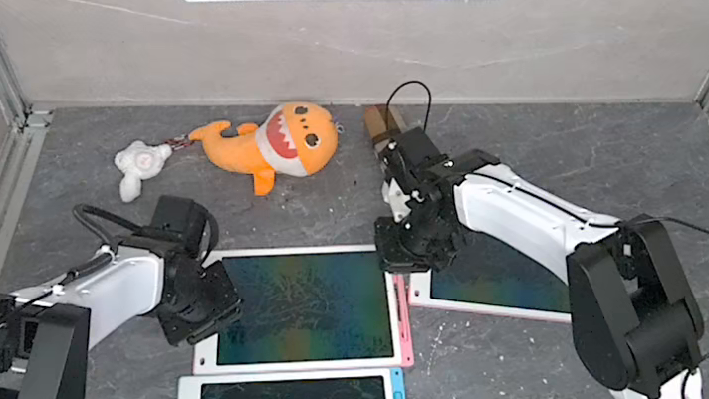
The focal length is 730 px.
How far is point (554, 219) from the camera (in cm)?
65.8
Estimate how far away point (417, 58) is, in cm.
120.0
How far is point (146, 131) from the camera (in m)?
1.199
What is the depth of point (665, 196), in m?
1.112
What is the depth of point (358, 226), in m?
1.073
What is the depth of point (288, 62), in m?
1.189
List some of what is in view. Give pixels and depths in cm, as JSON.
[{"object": "orange shark plush toy", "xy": [293, 138], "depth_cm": 107.0}, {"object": "white small plush toy", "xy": [137, 163], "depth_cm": 110.0}]
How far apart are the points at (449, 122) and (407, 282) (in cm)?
32.0
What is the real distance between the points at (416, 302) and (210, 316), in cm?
29.0
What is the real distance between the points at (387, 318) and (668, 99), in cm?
66.8
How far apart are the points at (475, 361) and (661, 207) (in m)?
0.402
